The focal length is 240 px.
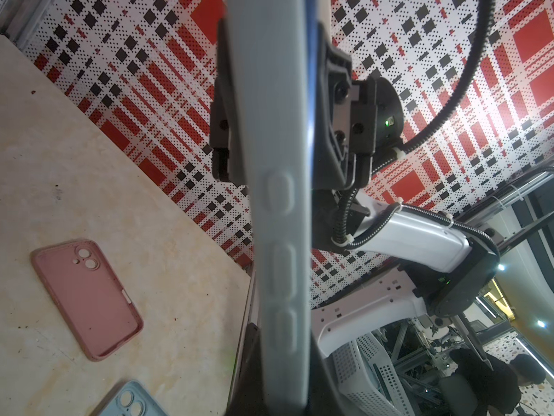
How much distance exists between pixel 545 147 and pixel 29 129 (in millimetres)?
1113

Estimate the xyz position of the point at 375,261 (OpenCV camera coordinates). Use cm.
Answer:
(30.7, 15.4, 73.1)

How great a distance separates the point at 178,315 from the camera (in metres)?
0.418

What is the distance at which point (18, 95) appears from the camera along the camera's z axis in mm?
419

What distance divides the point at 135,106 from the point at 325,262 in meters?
0.639

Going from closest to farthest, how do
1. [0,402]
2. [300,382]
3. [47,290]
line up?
[300,382]
[0,402]
[47,290]

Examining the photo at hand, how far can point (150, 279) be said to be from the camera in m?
0.414

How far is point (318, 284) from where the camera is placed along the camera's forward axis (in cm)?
76.5

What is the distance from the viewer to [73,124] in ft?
1.573

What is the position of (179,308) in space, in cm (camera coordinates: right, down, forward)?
(-17.2, 16.6, 42.7)

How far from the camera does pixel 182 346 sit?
0.391 meters

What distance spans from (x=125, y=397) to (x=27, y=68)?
0.574 m

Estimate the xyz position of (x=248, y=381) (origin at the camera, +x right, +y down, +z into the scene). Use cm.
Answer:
(-0.8, 4.5, 6.7)

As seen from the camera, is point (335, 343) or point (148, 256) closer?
point (335, 343)

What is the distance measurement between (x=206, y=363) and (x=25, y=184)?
368mm

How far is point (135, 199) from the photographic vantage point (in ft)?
1.623

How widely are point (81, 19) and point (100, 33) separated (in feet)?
0.131

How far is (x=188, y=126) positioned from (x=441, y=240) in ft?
1.846

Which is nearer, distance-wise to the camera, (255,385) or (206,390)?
(255,385)

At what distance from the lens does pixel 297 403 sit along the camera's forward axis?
61mm

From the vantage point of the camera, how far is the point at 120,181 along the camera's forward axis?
48.9 centimetres

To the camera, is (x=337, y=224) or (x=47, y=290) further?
(x=47, y=290)

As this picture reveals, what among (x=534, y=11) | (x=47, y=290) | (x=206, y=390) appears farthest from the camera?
(x=534, y=11)
